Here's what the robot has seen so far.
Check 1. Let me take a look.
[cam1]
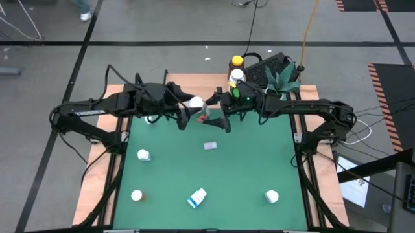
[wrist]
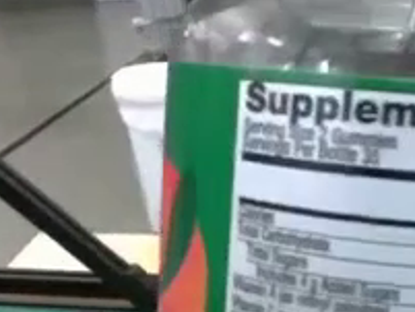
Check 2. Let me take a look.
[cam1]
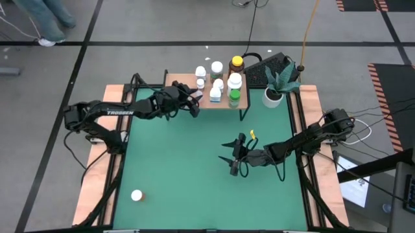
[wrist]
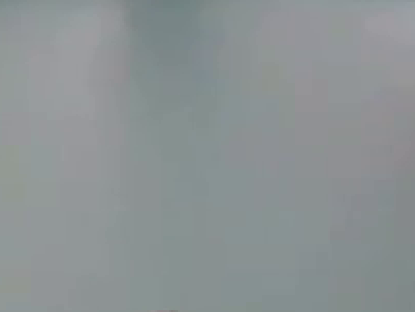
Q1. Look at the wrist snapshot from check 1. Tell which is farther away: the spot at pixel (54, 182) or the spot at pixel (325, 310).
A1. The spot at pixel (54, 182).

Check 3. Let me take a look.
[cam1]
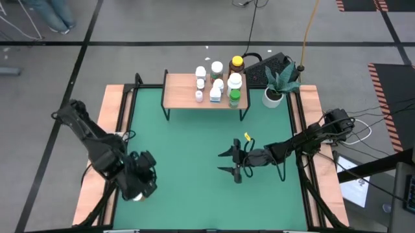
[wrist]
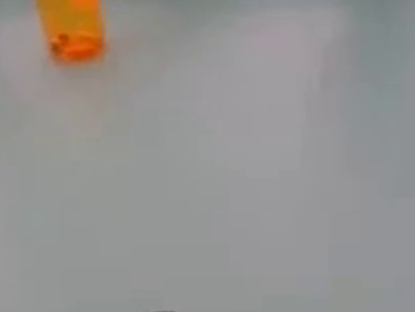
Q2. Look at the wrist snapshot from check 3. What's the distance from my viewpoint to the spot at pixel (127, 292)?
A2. 0.276 m.

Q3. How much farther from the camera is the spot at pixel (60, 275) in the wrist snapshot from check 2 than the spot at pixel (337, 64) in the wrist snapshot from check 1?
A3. 0.204 m.

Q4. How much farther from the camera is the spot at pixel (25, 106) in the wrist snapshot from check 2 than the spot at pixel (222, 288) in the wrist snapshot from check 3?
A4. 0.105 m.

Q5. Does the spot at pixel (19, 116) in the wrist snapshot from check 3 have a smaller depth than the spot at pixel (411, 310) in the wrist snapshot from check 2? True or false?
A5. False.

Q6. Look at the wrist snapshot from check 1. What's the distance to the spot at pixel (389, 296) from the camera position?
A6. 0.071 m.

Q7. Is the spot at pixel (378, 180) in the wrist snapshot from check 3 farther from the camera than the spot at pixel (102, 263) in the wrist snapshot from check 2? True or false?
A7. True.

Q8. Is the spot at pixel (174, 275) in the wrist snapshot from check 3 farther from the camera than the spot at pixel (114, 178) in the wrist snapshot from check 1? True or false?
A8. False.

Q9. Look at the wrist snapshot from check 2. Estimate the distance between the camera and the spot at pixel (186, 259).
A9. 0.286 m.

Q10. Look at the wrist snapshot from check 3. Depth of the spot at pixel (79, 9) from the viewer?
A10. 0.439 m.

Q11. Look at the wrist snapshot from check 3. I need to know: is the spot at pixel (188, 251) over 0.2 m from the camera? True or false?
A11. True.

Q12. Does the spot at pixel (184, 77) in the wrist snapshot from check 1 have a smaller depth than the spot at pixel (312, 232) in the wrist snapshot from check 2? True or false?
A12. True.

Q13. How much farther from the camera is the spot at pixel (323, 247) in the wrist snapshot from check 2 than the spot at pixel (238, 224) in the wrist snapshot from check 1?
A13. 0.219 m.

